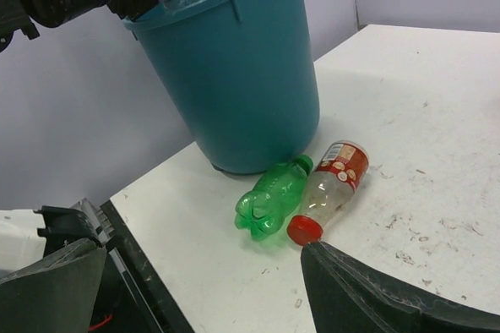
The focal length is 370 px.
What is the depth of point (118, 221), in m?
0.64
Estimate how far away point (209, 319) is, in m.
0.42
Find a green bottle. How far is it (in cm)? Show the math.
Pixel: (267, 204)
Endpoints: (259, 179), (292, 210)
Apparent size = √((292 − 259)² + (210 − 179)²) = 45 px
Real size ≈ 5.8 cm
Depth = focal length × real size ÷ apparent size = 370 × 5.8 ÷ 45 = 47.7 cm
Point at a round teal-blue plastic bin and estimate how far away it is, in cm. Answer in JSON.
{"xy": [227, 46], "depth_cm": 41.2}
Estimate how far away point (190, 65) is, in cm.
43.0
